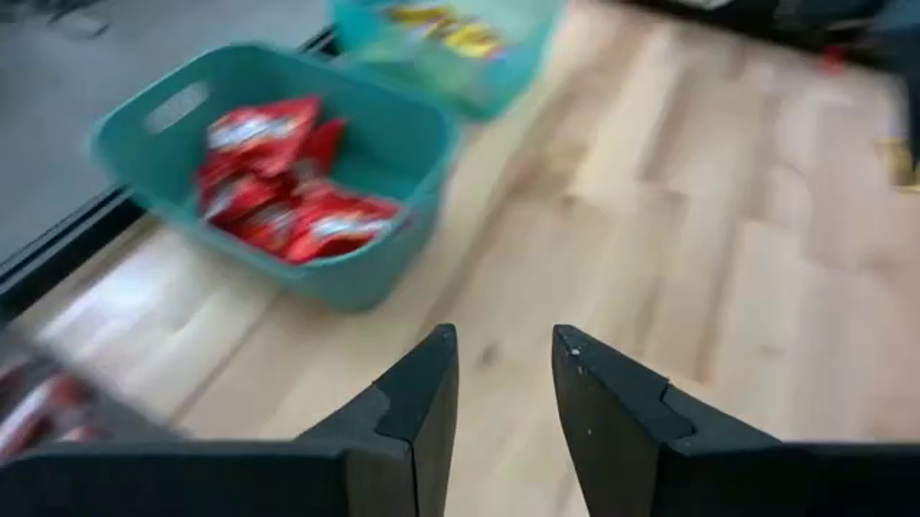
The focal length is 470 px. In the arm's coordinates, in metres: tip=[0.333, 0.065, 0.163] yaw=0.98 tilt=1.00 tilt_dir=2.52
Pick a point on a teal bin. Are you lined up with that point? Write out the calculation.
Teal bin: at (148, 141)
Going straight down, the gripper lands at: (467, 494)
Gap right in the image ~ -0.216 m
Gap up in the image ~ 0.200 m
Image right, in the arm's axes = (cos(yaw), sin(yaw)) = (cos(0.98), sin(0.98)) = (0.557, 0.830)
Image up, in the arm's axes = (-sin(yaw), cos(yaw)) = (-0.830, 0.557)
Move = gap right * image right + gap up * image up = -0.216 * (0.557, 0.830) + 0.200 * (-0.830, 0.557) = (-0.286, -0.068) m
Target = tip + move = (0.333, 0.065) + (-0.286, -0.068) = (0.047, -0.003) m
Distance to move = sqrt((-0.286)**2 + (-0.068)**2) = 0.294 m
Lined up (within 0.02 m)? 0.294 >= 0.02, so no
